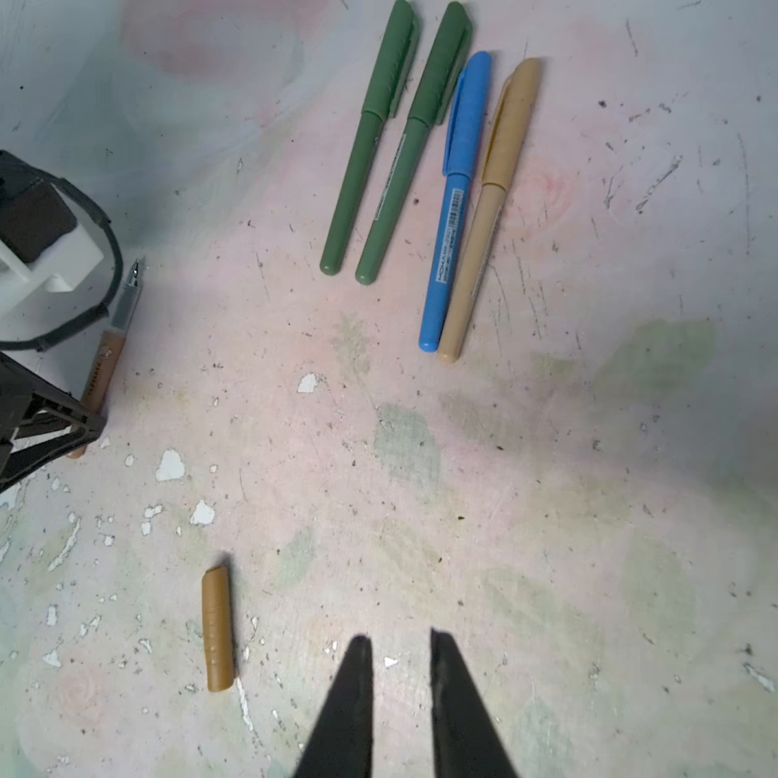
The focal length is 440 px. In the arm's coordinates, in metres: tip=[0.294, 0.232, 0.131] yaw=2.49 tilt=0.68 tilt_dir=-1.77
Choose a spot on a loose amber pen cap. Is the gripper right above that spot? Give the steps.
Loose amber pen cap: at (216, 631)
Where the gripper would land: (475, 557)
Error right in the image: about -0.135 m
Error up in the image: about -0.040 m
Image right, in the arm's axes = (cos(yaw), sin(yaw)) = (cos(2.49), sin(2.49)) = (-0.795, 0.606)
Image up, in the arm's axes = (-sin(yaw), cos(yaw)) = (-0.606, -0.795)
Move = error right * image right + error up * image up = -0.135 * (-0.795, 0.606) + (-0.040) * (-0.606, -0.795) = (0.132, -0.050) m
New position = tip + move = (0.294, 0.232) + (0.132, -0.050) = (0.426, 0.182) m
Distance to move = sqrt(0.132^2 + (-0.050)^2) = 0.141 m
Lined up (within 0.02 m)? 0.141 >= 0.02, so no
